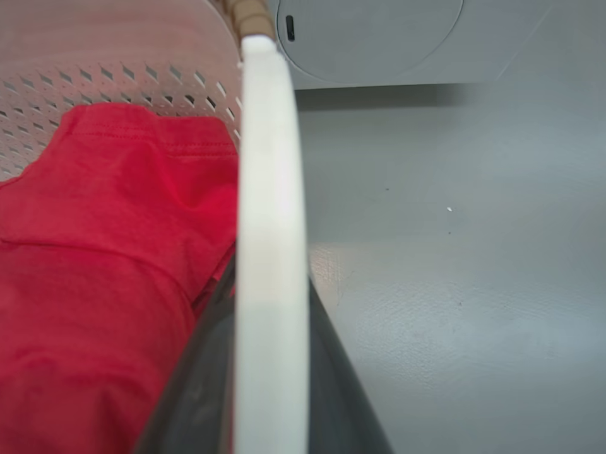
Looking through the camera, the surface at (425, 350) is about 193 millimeters away.
Of the surface at (577, 389) and the round door at (370, 38), the camera is closer to the surface at (577, 389).
Measured from the camera, the surface at (582, 279) is 199 millimeters away.
The surface at (322, 27) appears at a camera distance of 217 millimeters.
The surface at (582, 279) lies at a distance from the round door at (370, 38) of about 207 millimeters.
Taking depth into account, the surface at (413, 169) and the surface at (474, 281) are 86 millimeters apart.
The camera sees the surface at (385, 339) at a depth of 197 millimeters.
